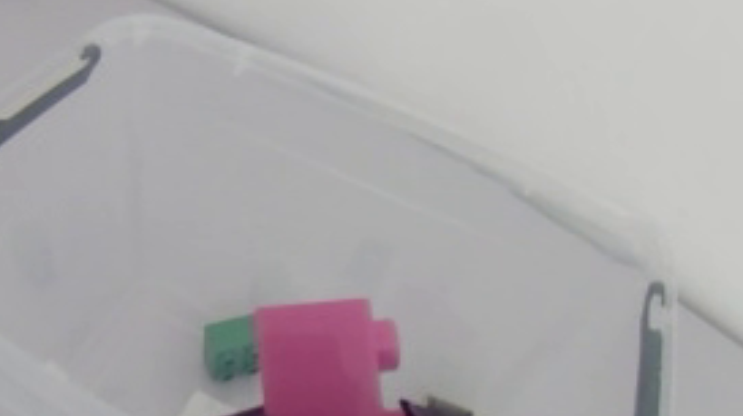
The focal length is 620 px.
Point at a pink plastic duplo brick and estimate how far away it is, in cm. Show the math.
Pixel: (327, 376)
Edges: (262, 405), (378, 393)
Apparent size = sqrt((378 - 262)^2 + (405 - 393)^2) = 117 px
Actual size ≈ 1.8 cm
Depth = focal length * actual size / apparent size = 620 * 1.8 / 117 = 9.5 cm
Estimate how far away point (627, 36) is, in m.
0.408
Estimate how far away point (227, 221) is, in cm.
32.8
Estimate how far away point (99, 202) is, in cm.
30.6
